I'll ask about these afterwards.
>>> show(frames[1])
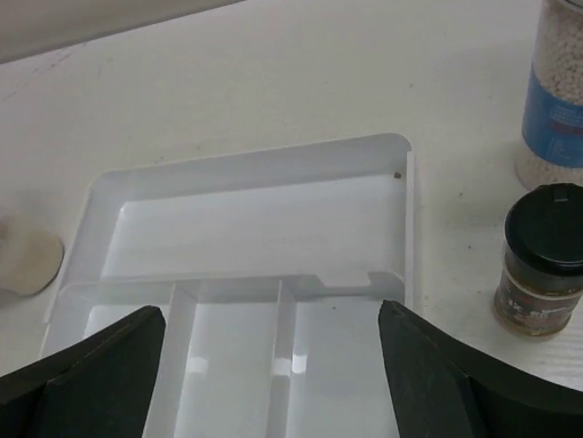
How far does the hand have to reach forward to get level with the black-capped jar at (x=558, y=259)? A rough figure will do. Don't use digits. twenty-seven millimetres
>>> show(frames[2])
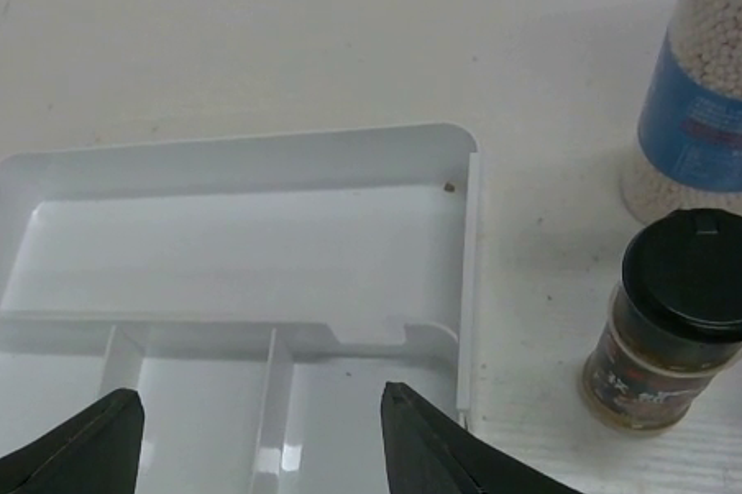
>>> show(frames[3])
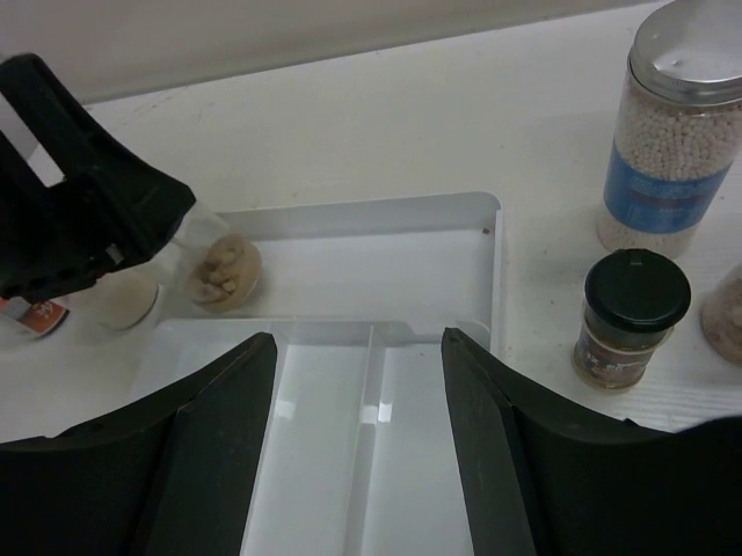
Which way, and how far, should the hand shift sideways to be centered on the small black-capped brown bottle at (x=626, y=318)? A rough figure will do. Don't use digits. one hundred thirteen millimetres right
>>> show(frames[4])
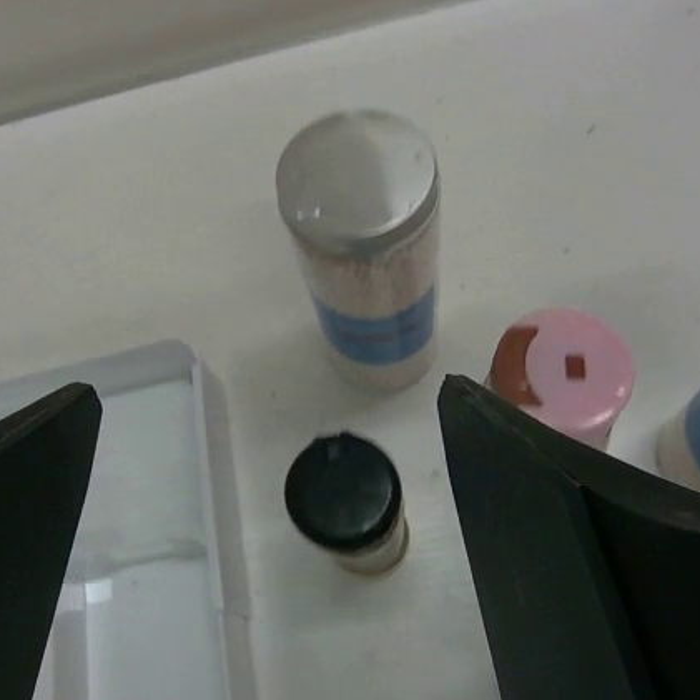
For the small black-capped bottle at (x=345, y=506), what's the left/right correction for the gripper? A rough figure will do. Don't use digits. twenty-four millimetres right
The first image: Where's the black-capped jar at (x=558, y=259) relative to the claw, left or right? right
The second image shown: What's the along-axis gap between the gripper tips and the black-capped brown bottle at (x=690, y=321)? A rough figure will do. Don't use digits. twenty-six millimetres
